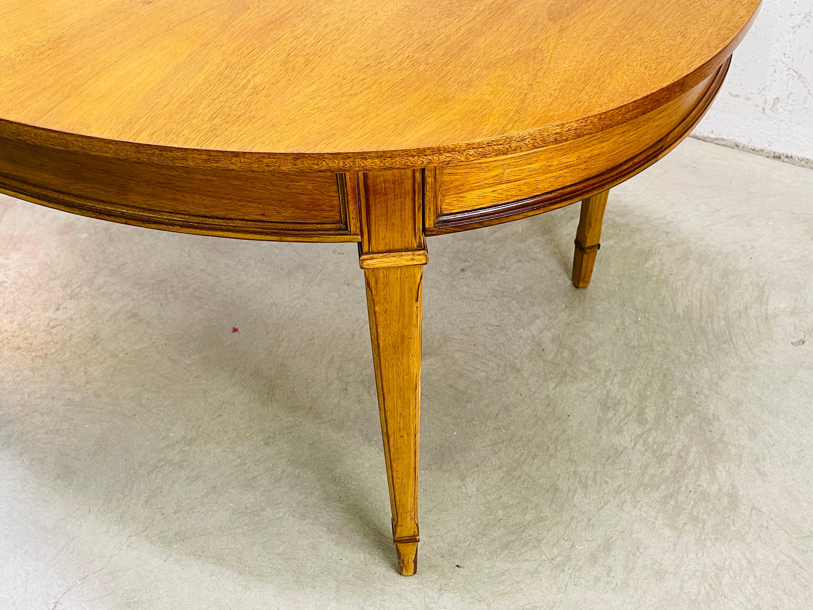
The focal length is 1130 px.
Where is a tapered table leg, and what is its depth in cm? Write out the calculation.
Position in the image: (397, 333)
Edges: (387, 173), (407, 573)
Size in pixels = sqrt((407 - 387)^2 + (573 - 173)^2) = 400 px
Real size ≈ 58.0 cm
Depth = focal length * real size / size in pixels = 1130 * 58.0 / 400 = 163.8 cm
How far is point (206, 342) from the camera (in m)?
2.410
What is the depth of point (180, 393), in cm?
229.1
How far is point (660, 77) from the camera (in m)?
1.532
